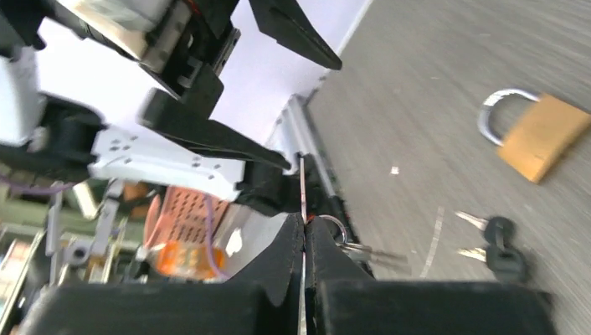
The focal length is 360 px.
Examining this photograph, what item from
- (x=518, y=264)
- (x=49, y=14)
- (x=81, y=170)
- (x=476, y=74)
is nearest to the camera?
(x=49, y=14)

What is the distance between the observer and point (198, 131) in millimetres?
235

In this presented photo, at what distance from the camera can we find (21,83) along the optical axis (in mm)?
343

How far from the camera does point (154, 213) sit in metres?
1.10

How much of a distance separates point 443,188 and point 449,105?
3.96 inches

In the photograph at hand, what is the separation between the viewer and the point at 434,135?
42.5 centimetres

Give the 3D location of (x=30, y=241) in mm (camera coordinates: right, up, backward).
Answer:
(-2669, -750, -3718)

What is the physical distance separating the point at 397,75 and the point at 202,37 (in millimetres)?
346

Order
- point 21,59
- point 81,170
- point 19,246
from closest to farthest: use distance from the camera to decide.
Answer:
point 21,59 < point 81,170 < point 19,246

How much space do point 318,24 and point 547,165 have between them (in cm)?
56.9

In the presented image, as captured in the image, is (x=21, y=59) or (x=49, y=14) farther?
(x=21, y=59)

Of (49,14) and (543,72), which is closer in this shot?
(49,14)

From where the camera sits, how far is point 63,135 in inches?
18.01

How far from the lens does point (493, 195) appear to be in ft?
1.11

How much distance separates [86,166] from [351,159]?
1.201 ft

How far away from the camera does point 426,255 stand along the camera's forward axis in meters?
0.39

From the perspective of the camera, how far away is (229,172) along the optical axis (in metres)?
0.53

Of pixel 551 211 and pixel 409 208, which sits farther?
pixel 409 208

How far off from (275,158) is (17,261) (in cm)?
427.4

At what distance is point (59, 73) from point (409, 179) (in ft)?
2.24

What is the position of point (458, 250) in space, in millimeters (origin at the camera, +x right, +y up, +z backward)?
(164, -84, -354)

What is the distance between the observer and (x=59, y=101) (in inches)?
18.14

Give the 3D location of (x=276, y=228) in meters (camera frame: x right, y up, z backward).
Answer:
(-0.037, -0.122, -0.728)
